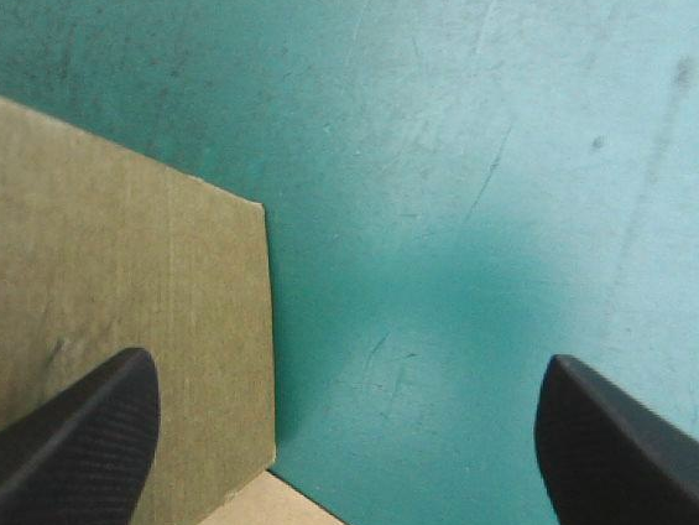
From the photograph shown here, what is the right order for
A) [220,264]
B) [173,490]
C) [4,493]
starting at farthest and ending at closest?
[220,264] > [173,490] > [4,493]

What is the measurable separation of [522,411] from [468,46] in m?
0.141

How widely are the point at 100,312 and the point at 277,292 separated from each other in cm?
11.9

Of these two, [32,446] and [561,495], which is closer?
[32,446]

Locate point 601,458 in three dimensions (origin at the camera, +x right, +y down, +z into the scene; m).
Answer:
(0.039, 0.030, 0.098)

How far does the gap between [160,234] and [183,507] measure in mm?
75

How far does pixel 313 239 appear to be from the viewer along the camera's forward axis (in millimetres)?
250

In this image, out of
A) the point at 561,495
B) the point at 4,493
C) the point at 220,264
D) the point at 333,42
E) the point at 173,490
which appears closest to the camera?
the point at 4,493

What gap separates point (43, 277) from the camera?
0.397ft

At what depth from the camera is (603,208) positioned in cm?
22.6

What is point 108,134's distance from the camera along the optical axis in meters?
0.265

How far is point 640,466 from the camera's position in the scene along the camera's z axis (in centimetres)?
8.7

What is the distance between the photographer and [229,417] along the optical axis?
0.208m

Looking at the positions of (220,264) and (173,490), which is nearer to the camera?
(173,490)

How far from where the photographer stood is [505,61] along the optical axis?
0.229 metres

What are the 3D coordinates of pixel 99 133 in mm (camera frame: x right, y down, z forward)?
(-110, -57, 266)

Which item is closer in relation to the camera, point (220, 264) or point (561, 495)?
point (561, 495)

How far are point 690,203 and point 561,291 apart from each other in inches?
2.13

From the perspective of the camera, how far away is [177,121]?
25.9cm

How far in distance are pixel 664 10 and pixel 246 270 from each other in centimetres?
17.7

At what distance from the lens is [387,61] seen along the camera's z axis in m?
0.238

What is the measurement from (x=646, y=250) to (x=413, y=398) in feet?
0.336

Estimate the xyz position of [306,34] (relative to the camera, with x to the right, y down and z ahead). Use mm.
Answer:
(-18, -93, 245)
